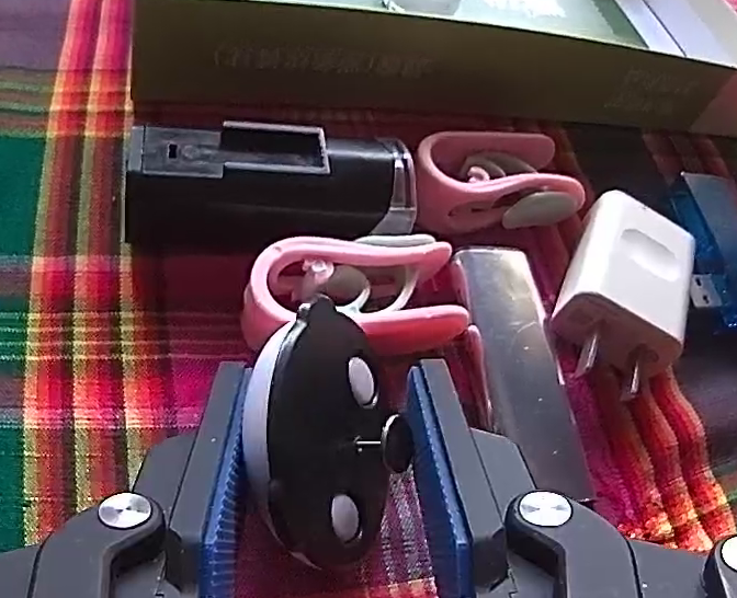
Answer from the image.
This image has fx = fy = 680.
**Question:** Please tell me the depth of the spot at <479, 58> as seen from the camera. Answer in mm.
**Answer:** roughly 182 mm

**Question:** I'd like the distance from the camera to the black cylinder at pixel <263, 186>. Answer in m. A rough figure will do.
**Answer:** roughly 0.14 m

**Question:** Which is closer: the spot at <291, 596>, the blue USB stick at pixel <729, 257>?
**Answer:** the spot at <291, 596>

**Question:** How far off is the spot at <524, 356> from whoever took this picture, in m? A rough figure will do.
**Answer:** roughly 0.15 m

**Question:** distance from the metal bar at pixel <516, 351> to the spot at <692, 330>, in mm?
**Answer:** roughly 69 mm

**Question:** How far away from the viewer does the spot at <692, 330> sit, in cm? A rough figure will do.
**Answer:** roughly 18 cm

